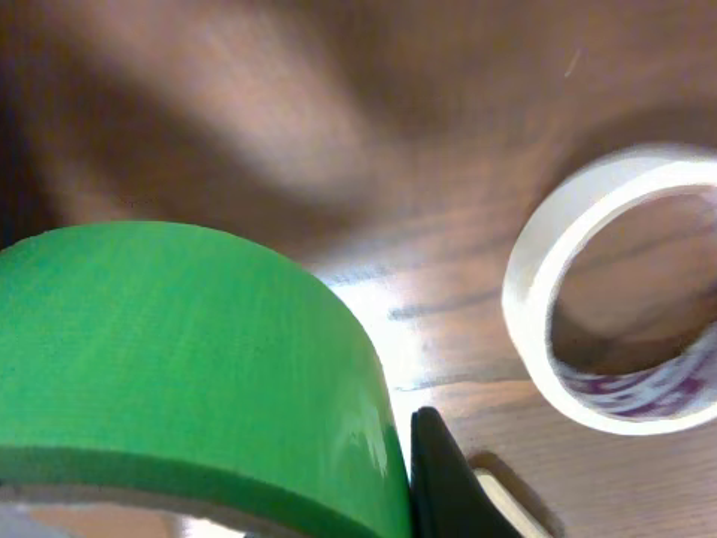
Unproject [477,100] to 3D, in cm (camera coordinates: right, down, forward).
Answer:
(3.5, -5.0, 14.2)

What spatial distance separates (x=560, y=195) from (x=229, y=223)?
10.4 centimetres

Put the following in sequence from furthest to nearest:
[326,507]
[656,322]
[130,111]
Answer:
1. [656,322]
2. [130,111]
3. [326,507]

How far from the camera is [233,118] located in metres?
0.144

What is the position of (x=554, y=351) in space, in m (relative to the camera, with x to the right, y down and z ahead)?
(0.072, 0.030, 0.172)

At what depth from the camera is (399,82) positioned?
140 mm

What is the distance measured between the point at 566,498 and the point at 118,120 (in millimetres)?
218

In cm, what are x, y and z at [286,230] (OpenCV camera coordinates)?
(-2.3, -1.2, 15.6)

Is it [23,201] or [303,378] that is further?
[23,201]

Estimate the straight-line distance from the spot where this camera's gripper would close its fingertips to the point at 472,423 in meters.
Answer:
0.100

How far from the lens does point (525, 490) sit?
19.7 cm

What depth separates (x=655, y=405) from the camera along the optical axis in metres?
0.158

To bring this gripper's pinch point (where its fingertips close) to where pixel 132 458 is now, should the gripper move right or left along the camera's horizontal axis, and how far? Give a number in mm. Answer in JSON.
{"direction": "left", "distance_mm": 30}

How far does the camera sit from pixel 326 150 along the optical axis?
147 millimetres

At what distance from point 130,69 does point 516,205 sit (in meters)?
0.121

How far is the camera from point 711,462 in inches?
7.57

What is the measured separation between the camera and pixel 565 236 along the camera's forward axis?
0.132 meters

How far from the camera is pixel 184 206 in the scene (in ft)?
0.505

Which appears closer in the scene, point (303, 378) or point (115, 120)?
point (303, 378)

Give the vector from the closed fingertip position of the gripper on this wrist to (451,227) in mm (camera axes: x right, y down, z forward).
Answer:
(24, -48, 61)

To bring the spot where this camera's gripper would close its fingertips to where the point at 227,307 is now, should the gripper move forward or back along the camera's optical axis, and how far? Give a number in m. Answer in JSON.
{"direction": "back", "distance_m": 0.023}

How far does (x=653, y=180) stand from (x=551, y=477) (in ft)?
0.427

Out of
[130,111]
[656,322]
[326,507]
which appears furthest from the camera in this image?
[656,322]

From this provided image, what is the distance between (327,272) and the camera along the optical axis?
16.2 centimetres

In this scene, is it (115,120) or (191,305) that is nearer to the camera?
(191,305)

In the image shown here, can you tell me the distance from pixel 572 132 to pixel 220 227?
114 mm

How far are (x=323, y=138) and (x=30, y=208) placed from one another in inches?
3.63
